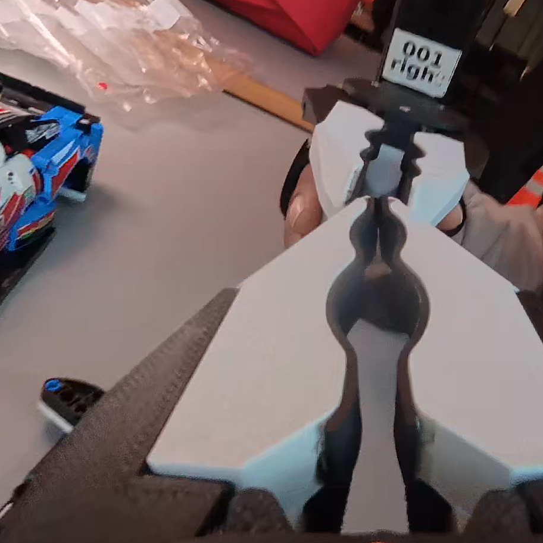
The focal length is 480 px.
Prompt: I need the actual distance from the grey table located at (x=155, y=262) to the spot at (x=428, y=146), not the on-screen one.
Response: 0.200 m

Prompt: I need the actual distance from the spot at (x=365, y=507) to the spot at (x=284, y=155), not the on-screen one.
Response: 0.425 m

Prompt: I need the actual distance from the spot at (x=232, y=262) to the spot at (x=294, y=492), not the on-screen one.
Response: 0.301 m

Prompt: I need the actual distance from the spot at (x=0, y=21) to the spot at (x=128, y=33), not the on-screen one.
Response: 0.107 m

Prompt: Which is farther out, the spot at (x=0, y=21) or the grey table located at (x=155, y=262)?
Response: the spot at (x=0, y=21)

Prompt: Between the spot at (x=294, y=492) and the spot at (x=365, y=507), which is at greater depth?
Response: the spot at (x=365, y=507)

